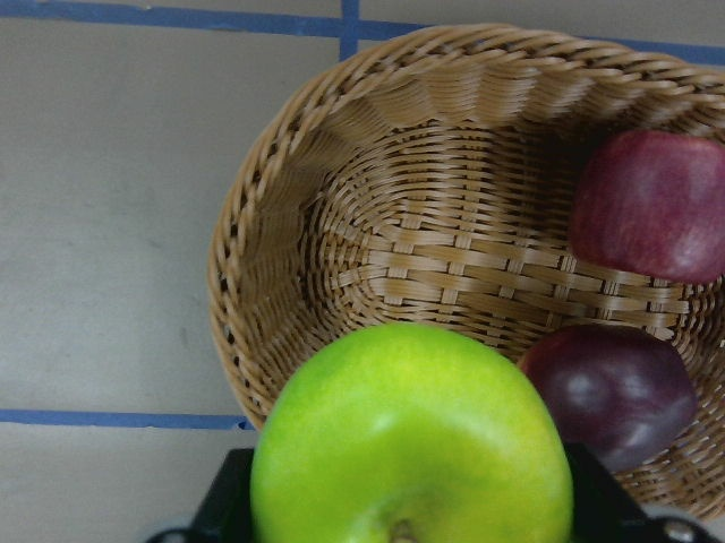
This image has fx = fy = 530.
camera distance: the green apple at column 414, row 447 less than the basket at column 341, row 226? Answer yes or no.
Answer:
Yes.
camera distance: the surface at column 159, row 131 less than the red apple at column 651, row 204? Answer yes or no.
Answer:
No.
In three-dimensional space, how far apart are the basket at column 341, row 226 and the red apple at column 651, row 204, in inches? Answer in a sentence.
Answer:
A string stretched from the basket at column 341, row 226 to the red apple at column 651, row 204 would measure 6.1 inches.
How much is the distance from the green apple at column 414, row 447 to the surface at column 202, row 43, in inches? Answer in a sentence.
Answer:
The vector from the green apple at column 414, row 447 to the surface at column 202, row 43 has a length of 9.8 inches.
Straight-line distance, the surface at column 90, row 112 to the surface at column 196, row 165, in inches? Answer in a sentence.
Answer:
As the crow flies, the surface at column 90, row 112 to the surface at column 196, row 165 is 2.5 inches.
